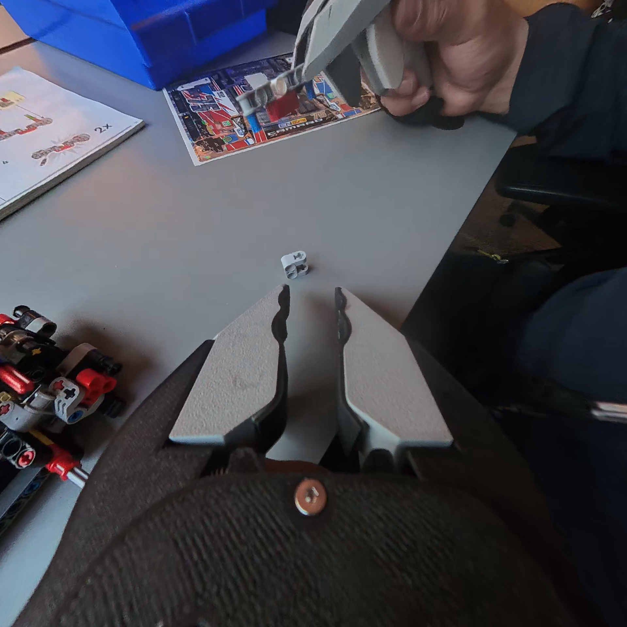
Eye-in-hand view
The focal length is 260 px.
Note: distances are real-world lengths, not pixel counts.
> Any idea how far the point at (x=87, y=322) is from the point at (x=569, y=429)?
27 cm
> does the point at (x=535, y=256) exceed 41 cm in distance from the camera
Yes
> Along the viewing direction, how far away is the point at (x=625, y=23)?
19 cm
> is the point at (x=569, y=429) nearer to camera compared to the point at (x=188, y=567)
No
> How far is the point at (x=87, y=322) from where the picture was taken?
16 cm
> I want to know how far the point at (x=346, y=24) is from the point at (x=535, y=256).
88 cm
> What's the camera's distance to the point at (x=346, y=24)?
14 cm
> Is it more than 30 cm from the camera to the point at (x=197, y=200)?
No
